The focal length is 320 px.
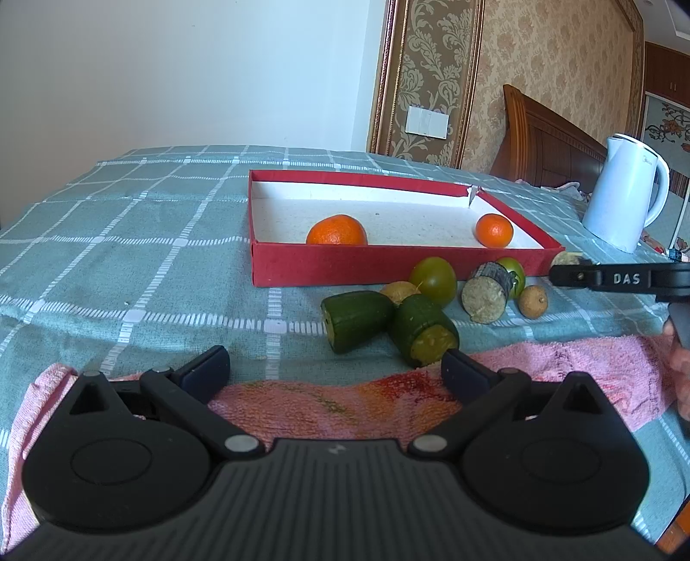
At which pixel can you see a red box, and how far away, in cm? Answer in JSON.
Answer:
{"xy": [345, 270], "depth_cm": 22.2}

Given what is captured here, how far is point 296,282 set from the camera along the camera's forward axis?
0.724ft

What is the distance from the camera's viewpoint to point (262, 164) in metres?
0.520

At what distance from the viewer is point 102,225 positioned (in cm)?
26.6

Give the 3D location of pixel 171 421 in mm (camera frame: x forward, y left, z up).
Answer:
(71, 44, -40)

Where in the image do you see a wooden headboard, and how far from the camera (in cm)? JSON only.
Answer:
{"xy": [547, 138], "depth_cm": 116.7}

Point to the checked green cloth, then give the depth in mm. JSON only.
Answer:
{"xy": [130, 259], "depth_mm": 224}

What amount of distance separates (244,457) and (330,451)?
0.018 meters

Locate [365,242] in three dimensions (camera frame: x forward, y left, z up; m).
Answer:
(0.229, -0.020, 0.022)

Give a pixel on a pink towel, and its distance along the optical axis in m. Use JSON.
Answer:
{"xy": [345, 401], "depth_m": 0.129}

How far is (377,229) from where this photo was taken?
324 millimetres

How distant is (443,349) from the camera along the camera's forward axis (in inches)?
6.37

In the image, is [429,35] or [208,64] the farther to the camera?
[429,35]

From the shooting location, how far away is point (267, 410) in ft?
0.396

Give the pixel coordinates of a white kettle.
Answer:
(622, 192)

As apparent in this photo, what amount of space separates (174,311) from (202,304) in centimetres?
1.9

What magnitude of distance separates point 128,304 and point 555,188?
168.4cm

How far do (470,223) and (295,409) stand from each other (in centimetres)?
34.7

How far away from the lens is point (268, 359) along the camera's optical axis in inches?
6.37

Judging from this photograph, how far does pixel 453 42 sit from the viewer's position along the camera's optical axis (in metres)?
0.823

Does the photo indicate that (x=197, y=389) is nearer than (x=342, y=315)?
Yes

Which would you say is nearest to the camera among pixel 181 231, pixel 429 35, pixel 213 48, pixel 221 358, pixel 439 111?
pixel 221 358
